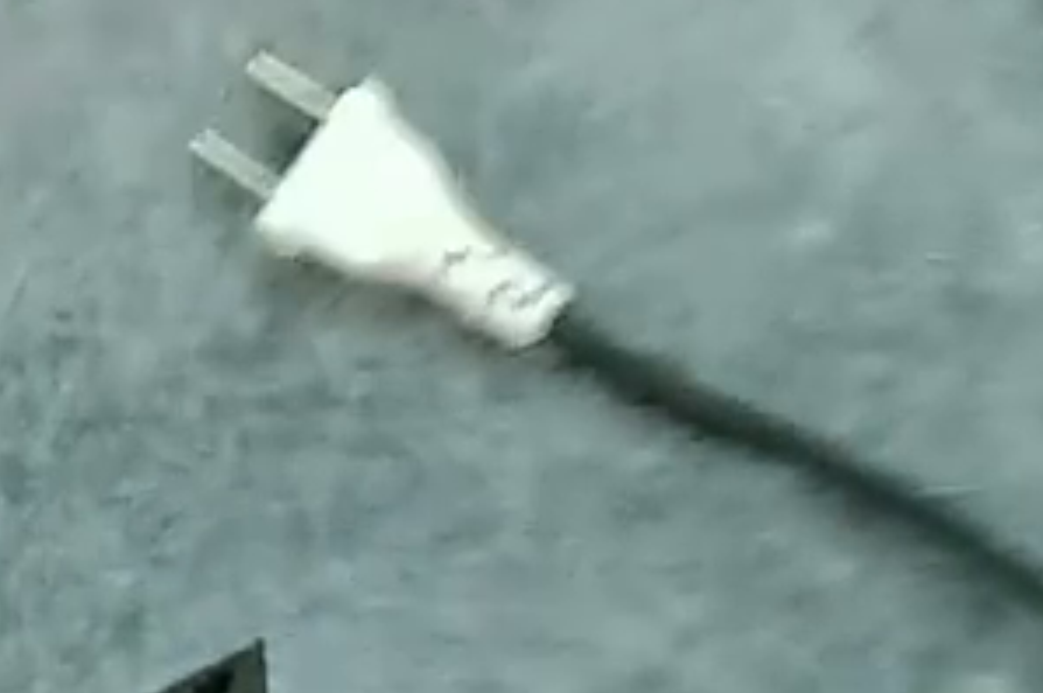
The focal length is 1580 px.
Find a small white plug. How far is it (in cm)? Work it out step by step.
Location: (365, 204)
Opposite edges: (326, 264), (442, 157)
Size in pixels = √((442 − 326)² + (264 − 157)²) = 158 px
Physical size ≈ 2.0 cm
Distance = focal length × physical size / size in pixels = 1580 × 2.0 / 158 = 20.0 cm
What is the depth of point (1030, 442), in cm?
19.8
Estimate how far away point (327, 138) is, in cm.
20.4
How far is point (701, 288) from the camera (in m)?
0.206
